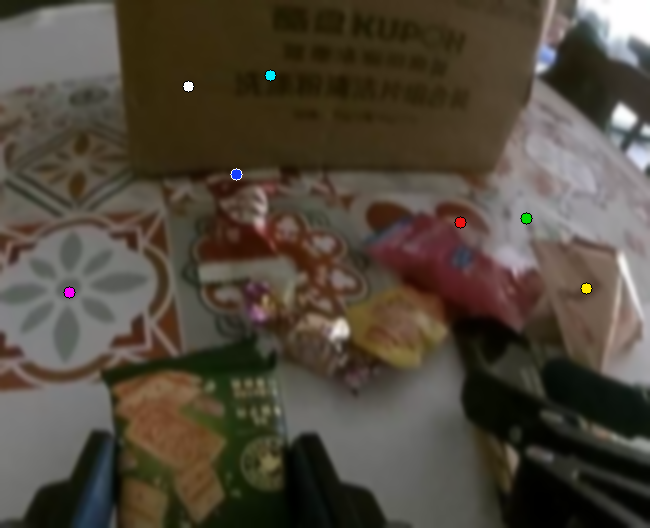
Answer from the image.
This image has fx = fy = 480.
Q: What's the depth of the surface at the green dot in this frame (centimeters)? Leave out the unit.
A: 28.5
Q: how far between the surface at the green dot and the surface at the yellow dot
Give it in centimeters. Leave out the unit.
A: 10.3
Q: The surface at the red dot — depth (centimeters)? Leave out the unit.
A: 26.2
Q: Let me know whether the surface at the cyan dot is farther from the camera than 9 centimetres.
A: yes
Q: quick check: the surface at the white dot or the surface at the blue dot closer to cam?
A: surface at the white dot
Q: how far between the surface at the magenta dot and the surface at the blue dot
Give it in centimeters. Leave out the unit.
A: 11.2
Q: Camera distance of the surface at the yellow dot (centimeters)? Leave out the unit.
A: 19.0
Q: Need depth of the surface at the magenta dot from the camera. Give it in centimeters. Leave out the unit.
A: 17.5
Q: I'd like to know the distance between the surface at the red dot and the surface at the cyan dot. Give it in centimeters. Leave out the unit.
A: 12.8
